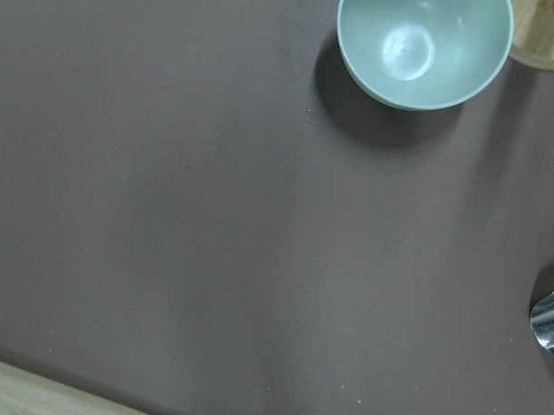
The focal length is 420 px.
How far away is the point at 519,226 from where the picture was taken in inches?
14.55

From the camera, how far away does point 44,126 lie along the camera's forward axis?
1.251 feet

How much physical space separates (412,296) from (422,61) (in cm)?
20.5

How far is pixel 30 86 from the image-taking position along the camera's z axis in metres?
0.383

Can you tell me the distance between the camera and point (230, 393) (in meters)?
0.371

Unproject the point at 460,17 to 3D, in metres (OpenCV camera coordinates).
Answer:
(0.154, -0.159, 0.353)

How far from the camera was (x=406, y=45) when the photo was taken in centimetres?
36.5

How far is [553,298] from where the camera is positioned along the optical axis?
34.8 centimetres

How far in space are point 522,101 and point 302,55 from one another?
0.199m

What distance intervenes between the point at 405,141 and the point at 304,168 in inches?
3.65

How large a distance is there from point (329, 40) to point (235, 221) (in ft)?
0.599

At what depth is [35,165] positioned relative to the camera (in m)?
0.381

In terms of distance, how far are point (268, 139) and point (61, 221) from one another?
0.657 feet

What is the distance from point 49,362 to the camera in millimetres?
376

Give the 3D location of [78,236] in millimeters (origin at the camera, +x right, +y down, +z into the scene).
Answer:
(-178, 26, 378)

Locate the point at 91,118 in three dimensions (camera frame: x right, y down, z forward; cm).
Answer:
(-16.7, -8.0, 38.1)

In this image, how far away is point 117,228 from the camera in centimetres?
37.7

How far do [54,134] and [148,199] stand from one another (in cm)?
10.5
